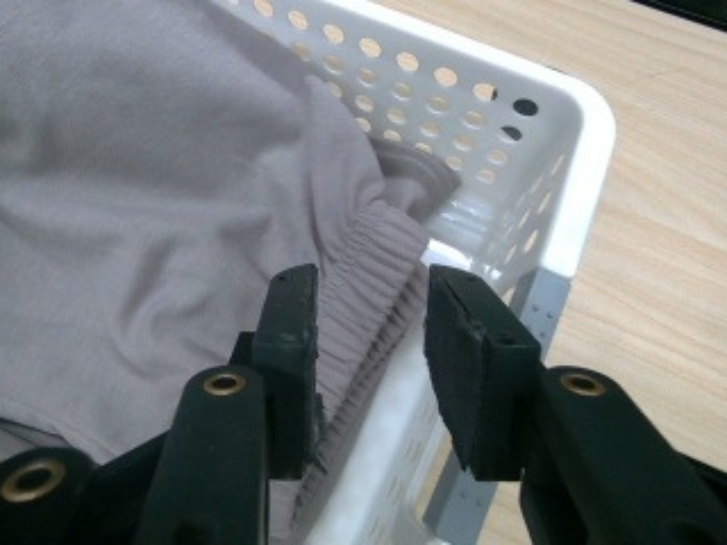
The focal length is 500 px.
Input: How far off is point (287, 89) from whoever took this picture? A rough figure will do.
Output: That's 204 mm.
Input: Which of these two is further from the camera: point (421, 284), point (573, 57)?
Output: Point (573, 57), by depth.
Input: Of the two, point (632, 323) and point (482, 64), which one is farther back?
Output: point (632, 323)
Input: Point (632, 323) from point (421, 284), distance? A rough figure will do.
Output: Straight line: 98 mm.
Input: i need the depth for point (455, 155)
A rough figure will do.
Output: 218 mm or so.
